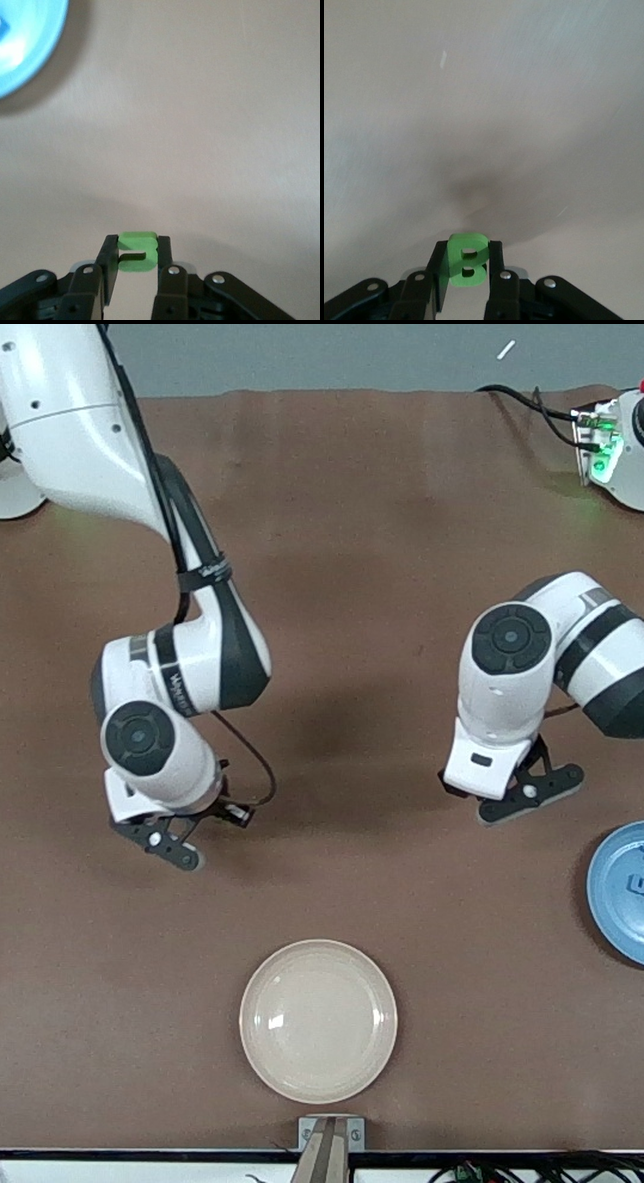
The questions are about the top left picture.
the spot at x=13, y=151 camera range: 24 cm
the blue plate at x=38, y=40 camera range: 23 cm
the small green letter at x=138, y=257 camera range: 15 cm
